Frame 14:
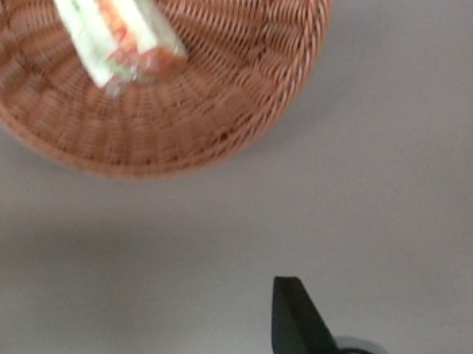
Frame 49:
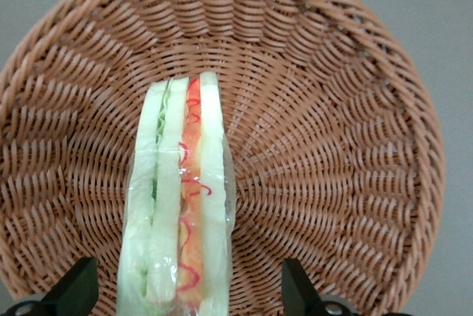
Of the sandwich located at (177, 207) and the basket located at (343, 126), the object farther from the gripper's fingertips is the basket.
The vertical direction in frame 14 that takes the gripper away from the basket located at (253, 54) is down.
